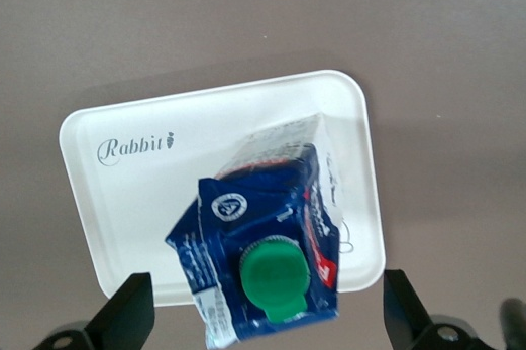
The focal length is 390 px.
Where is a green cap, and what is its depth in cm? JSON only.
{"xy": [273, 279], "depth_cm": 17.6}
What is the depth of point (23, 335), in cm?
46.0
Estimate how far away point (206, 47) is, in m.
0.36
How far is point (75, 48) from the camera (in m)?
0.38
